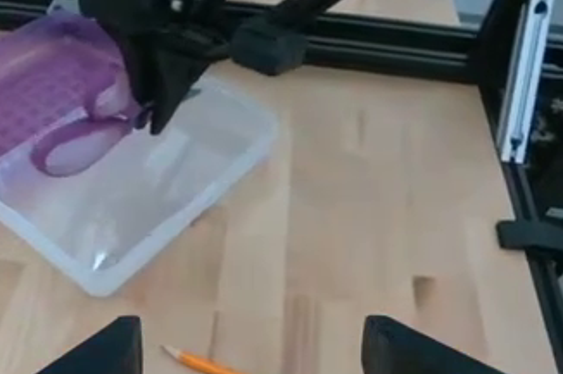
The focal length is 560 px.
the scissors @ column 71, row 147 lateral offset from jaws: 120 mm to the left.
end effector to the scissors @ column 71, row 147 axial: 358 mm.
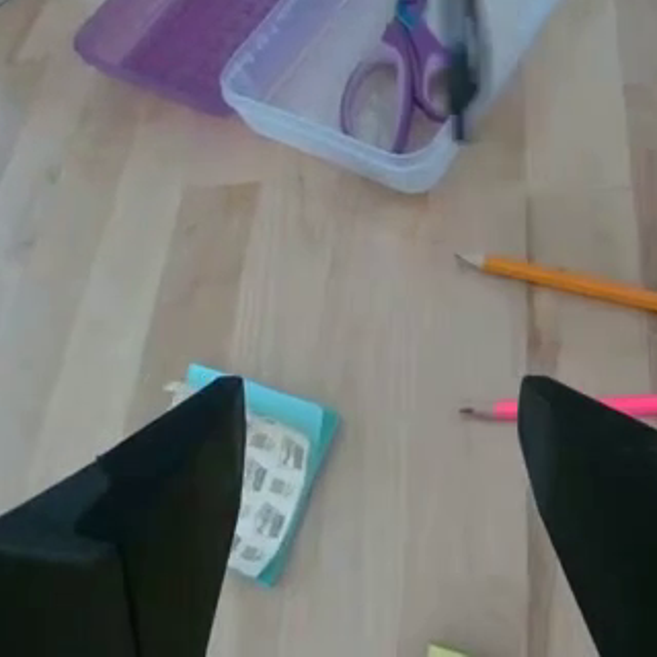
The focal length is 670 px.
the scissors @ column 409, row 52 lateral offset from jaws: 35 mm to the right.
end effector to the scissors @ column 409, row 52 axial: 292 mm.
